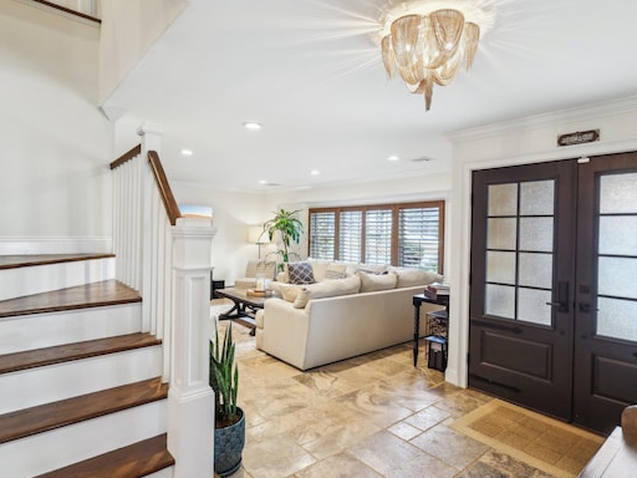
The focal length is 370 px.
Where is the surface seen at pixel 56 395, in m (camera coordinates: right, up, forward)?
(-1.21, -0.72, 1.76)

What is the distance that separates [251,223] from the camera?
338 inches

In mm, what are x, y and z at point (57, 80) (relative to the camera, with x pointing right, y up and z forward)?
(-2018, 1230, 2906)

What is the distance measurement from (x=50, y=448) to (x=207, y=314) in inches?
31.8

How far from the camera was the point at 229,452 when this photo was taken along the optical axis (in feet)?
6.97

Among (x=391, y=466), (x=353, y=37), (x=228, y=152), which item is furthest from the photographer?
(x=228, y=152)

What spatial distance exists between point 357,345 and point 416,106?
2617 mm

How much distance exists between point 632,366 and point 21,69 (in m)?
4.82

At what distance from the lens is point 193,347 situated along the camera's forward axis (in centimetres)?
172

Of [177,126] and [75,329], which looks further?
[177,126]

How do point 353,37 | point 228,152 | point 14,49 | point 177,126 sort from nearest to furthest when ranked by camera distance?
point 353,37 < point 14,49 < point 177,126 < point 228,152

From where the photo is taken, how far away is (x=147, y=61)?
208 centimetres

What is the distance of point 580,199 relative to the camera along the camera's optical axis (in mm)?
2712

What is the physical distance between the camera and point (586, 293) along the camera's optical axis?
2686 mm

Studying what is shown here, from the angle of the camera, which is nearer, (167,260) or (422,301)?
(167,260)

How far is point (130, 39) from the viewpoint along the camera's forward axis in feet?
7.31

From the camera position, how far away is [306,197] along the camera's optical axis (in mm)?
7867

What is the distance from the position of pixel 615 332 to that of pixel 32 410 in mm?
3466

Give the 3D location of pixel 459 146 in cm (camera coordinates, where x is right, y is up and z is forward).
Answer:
(131, 86, 341)

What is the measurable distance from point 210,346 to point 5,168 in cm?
216

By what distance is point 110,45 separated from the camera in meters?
2.71

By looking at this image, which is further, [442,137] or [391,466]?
[442,137]

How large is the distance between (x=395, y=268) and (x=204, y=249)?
4734 millimetres
